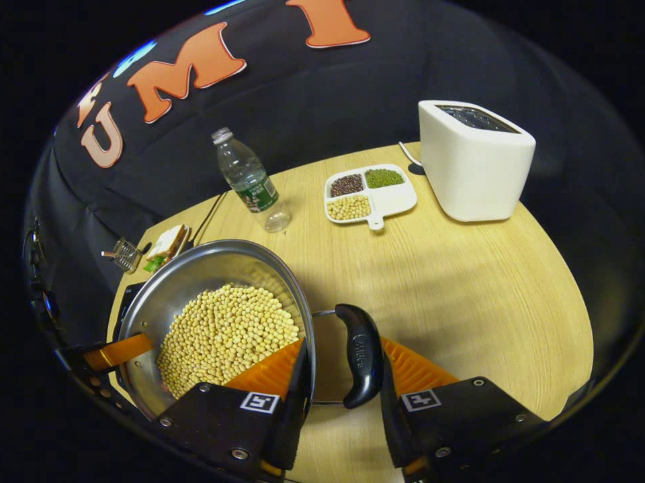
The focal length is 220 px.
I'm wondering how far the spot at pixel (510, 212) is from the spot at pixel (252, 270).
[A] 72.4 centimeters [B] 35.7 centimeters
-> [B]
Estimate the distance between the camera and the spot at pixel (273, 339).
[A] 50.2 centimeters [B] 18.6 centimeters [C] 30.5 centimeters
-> [B]
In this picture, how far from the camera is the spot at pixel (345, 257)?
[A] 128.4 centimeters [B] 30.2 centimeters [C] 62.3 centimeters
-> [B]
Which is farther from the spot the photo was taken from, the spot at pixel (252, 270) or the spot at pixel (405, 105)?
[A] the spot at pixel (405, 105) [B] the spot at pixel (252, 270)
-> [A]
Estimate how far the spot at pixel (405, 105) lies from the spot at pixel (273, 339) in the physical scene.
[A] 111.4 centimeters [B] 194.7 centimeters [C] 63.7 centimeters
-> [C]
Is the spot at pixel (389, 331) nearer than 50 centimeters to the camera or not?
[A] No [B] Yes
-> [B]
